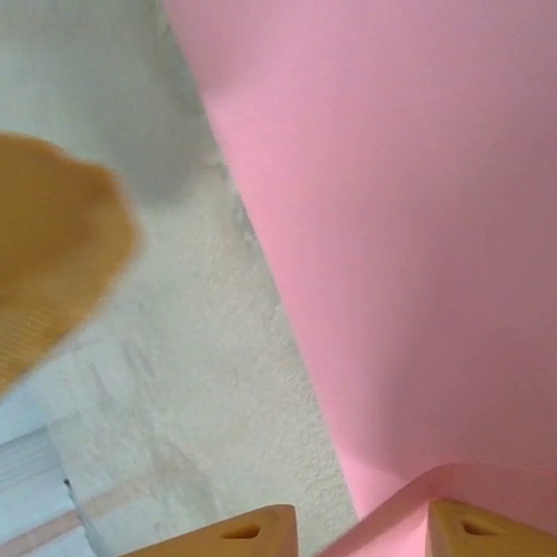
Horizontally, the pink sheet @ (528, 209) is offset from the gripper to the right.
